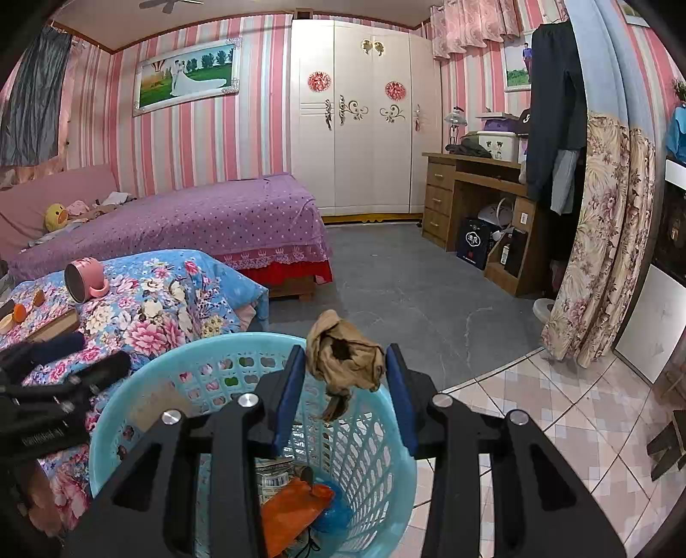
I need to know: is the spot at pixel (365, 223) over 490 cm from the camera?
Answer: no
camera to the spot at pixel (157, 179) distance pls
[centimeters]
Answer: 232
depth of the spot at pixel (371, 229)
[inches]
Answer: 95
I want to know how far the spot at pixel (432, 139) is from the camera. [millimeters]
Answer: 2371
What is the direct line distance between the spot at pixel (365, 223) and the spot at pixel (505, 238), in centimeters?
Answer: 146
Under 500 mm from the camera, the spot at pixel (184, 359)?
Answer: yes
